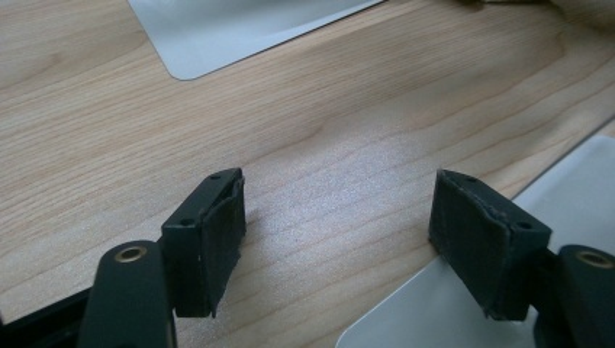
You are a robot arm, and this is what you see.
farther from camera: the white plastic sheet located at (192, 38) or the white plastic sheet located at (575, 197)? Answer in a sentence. Between the white plastic sheet located at (575, 197) and the white plastic sheet located at (192, 38), the one that lies farther from the camera is the white plastic sheet located at (192, 38).
